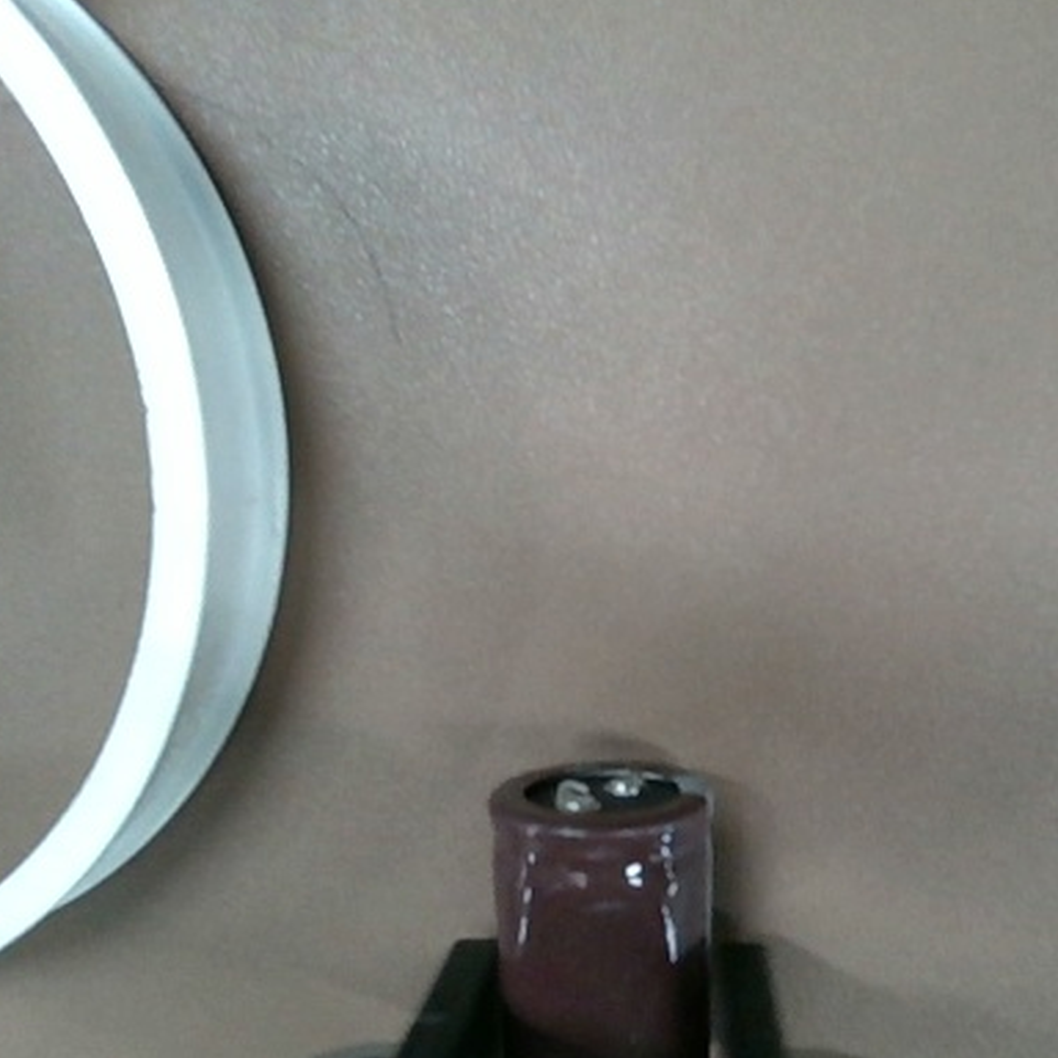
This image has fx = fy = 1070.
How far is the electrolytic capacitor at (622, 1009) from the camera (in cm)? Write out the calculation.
Physical size ≈ 2.7 cm
Opposite edges: (508, 1009), (709, 1009)
Size in the image = 709 − 508 = 201 px
Distance = focal length × physical size ÷ size in the image = 1070 × 2.7 ÷ 201 = 14.4 cm
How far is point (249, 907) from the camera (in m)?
0.17
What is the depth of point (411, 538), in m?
0.15
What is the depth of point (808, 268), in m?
0.14
